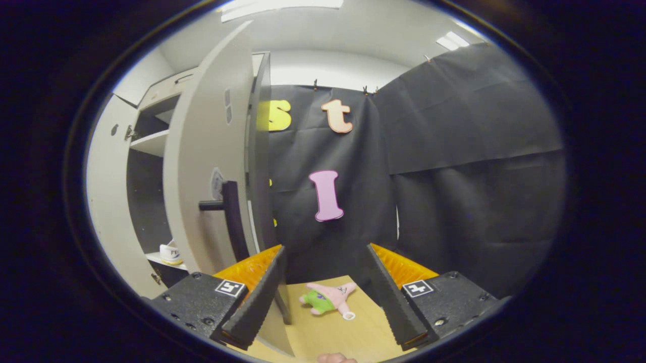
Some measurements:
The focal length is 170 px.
Query: Depth of pixel (439, 89) from the viewer, in centimetres? Return JSON.
Result: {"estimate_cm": 50.2}
Query: If I'm looking through this camera, how far away is pixel (318, 126), in centimetres? Return JSON.
Result: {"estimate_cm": 92.3}
Query: How far back from the lens is pixel (388, 152), in centimetres? Return JSON.
Result: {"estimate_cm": 95.8}
